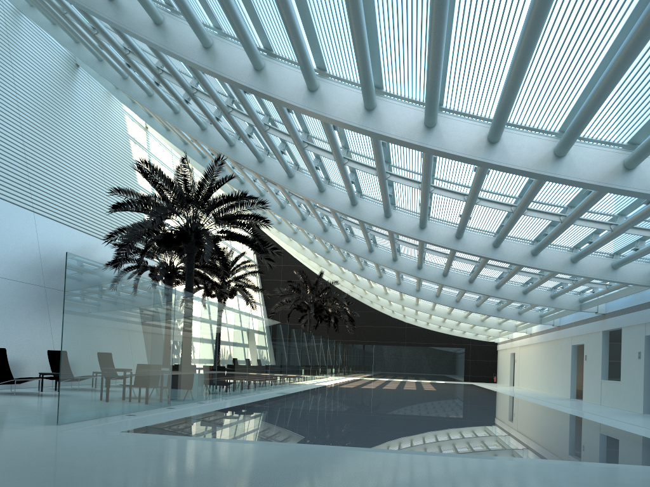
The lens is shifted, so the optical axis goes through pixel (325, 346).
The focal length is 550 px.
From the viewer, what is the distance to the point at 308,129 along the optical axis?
37.9ft

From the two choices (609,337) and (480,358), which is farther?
(480,358)

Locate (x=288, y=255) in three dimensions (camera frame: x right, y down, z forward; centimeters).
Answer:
(-308, -771, 4674)

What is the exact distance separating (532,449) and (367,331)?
37.4 m

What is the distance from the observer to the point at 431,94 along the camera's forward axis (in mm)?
7263

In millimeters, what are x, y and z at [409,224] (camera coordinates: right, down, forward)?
(2203, -3165, 14390)

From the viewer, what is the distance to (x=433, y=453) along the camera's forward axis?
7413mm

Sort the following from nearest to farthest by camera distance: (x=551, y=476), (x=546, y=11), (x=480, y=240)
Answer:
(x=546, y=11), (x=551, y=476), (x=480, y=240)

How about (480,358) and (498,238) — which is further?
(480,358)

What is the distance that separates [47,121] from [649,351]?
21.5 m

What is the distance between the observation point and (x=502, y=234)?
12.8m

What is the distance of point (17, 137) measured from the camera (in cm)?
1813

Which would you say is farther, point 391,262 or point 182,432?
point 391,262

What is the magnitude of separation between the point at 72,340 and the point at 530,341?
2765cm

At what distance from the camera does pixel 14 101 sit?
1831cm

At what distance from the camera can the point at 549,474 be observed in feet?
19.7

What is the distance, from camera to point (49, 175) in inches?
766

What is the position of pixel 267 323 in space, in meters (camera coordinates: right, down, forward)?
(-2.09, -0.85, 20.15)

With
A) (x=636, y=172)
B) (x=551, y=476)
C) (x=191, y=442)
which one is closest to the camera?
(x=551, y=476)

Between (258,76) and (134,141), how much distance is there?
826 inches

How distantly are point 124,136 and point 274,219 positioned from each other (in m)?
7.95

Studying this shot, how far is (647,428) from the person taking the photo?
11.7 meters

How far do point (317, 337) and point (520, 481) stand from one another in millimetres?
25226
